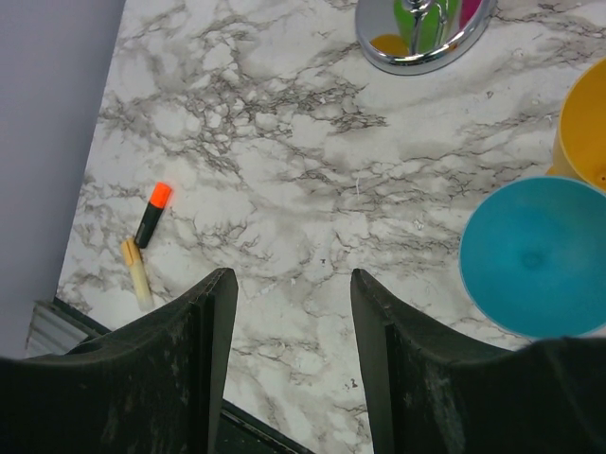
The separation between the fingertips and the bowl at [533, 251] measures 27.0 cm.
